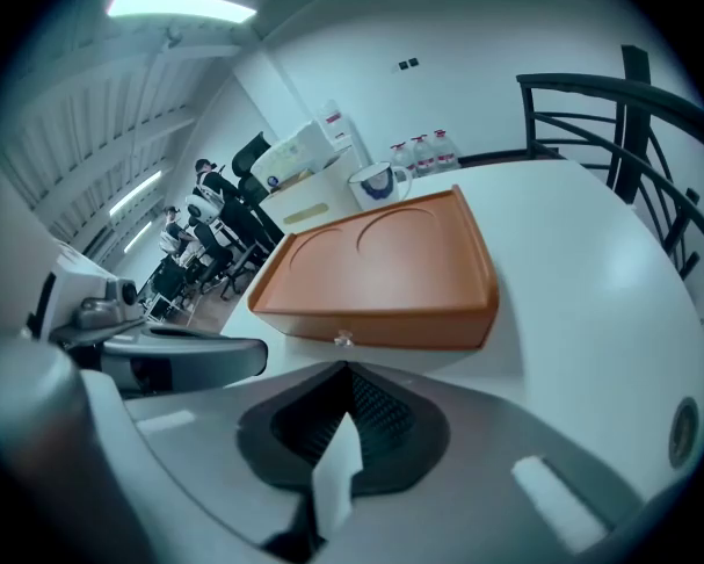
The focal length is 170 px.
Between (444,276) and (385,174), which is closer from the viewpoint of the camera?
(444,276)

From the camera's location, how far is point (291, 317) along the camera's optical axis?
174mm

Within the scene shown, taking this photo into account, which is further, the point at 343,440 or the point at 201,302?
the point at 201,302

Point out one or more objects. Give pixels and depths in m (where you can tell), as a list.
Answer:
- box (387, 282): 0.136 m
- clasp (343, 338)

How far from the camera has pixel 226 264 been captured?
2423 millimetres

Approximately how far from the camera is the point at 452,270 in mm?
114

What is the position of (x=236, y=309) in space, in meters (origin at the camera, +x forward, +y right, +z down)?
(0.381, -0.285, 0.068)

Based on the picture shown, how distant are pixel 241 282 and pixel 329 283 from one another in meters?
3.066

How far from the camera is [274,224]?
114.8cm

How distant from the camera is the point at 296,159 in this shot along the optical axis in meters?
0.257

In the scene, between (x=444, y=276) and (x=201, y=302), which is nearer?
(x=444, y=276)

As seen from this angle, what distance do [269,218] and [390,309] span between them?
127.0 cm

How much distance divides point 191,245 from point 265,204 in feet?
12.316

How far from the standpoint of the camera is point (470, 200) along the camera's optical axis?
25.5cm

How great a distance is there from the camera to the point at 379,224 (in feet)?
0.609

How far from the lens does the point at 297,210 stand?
326 mm

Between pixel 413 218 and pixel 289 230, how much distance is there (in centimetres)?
30.1

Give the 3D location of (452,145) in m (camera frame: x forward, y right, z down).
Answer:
(1.611, 1.230, -1.648)
